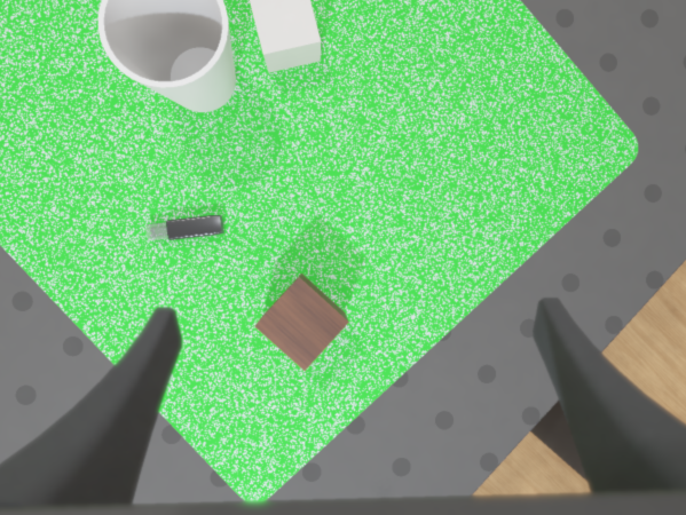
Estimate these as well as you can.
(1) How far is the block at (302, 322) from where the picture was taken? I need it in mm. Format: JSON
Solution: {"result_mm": 367}
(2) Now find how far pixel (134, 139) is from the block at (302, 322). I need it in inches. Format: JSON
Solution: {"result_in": 7.5}
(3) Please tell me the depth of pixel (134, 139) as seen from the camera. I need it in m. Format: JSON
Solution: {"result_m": 0.413}
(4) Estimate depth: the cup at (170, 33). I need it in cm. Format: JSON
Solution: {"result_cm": 38.0}
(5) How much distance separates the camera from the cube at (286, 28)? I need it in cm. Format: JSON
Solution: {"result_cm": 37.7}
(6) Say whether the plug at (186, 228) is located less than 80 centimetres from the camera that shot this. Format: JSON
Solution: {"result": true}
